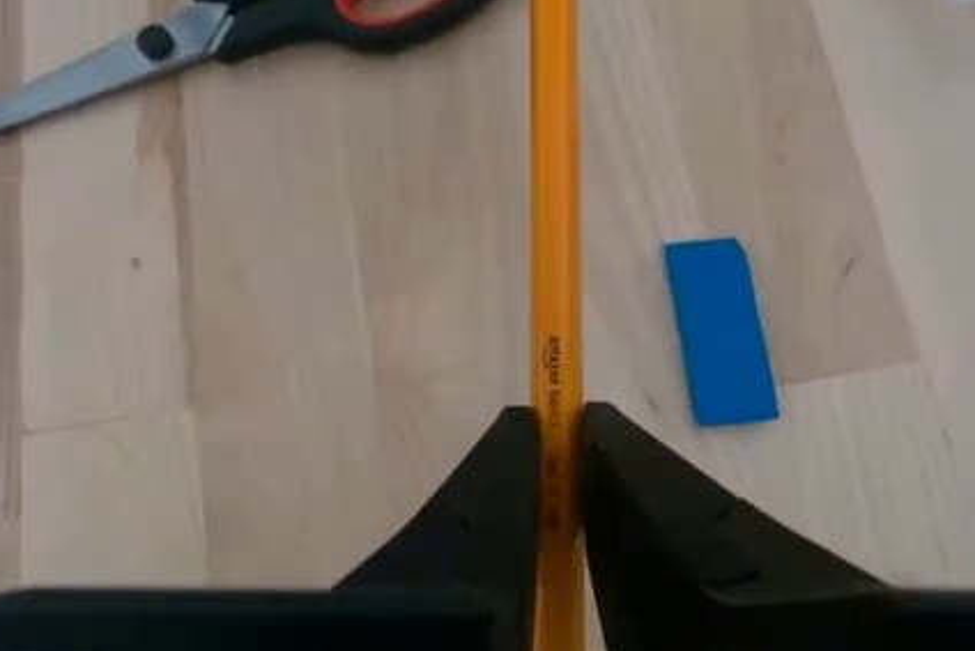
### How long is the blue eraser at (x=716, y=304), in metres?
0.048

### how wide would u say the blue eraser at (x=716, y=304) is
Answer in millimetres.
21

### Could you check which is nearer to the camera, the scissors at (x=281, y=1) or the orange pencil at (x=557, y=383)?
orange pencil

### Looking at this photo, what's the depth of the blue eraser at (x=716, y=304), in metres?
0.193

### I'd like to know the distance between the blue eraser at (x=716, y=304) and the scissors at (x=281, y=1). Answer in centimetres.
14.9

